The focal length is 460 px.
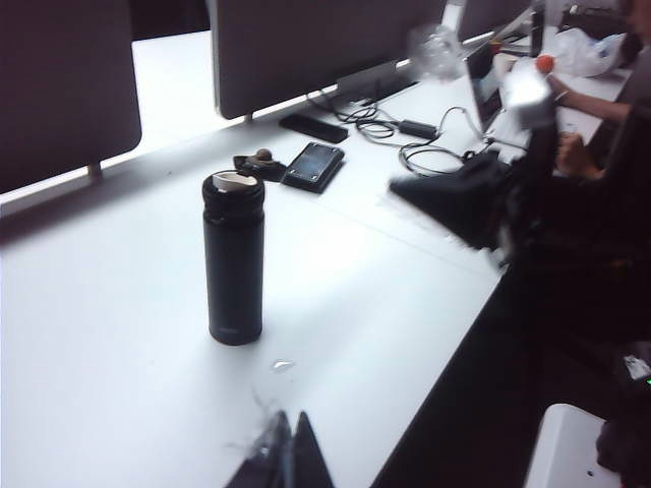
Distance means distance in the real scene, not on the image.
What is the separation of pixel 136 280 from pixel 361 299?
12.06 inches

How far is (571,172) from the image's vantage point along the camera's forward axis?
1.06 metres

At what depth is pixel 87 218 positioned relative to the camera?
28.63 inches

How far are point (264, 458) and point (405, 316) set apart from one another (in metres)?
0.56

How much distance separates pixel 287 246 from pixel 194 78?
83.2 centimetres

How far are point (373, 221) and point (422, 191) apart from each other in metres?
0.47

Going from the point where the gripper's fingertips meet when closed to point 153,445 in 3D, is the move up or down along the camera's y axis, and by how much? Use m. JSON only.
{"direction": "down", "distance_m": 0.153}

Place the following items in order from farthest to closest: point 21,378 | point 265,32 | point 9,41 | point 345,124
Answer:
point 345,124 > point 265,32 > point 9,41 > point 21,378

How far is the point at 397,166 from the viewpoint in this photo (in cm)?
100.5

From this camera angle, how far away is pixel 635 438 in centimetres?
43.8

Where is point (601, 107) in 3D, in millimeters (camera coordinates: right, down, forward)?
(819, -423, 1420)

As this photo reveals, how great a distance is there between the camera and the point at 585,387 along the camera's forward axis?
1475 mm

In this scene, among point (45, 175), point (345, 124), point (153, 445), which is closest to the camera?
point (153, 445)

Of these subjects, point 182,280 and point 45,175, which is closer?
point 182,280

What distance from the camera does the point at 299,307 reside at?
616 mm

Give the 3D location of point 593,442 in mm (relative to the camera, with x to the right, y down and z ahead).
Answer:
(276, 210, 493)

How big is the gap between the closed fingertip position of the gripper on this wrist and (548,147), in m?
0.29

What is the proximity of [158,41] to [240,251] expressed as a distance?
1.43 metres

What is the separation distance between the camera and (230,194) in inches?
16.96

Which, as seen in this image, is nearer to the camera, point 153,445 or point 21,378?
point 153,445

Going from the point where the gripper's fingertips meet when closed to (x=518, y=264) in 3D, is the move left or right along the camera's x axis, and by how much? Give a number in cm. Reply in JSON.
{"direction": "right", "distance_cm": 14.1}

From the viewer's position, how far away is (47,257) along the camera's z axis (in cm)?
64.3

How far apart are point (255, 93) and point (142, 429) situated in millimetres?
818

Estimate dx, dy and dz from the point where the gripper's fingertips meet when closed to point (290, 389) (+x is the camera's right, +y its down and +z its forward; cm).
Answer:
(-3.9, 12.2, 41.5)

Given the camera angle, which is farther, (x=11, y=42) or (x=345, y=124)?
(x=345, y=124)

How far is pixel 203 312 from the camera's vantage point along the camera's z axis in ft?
1.94

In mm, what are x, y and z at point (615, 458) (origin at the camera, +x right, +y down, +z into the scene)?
(278, 210, 456)
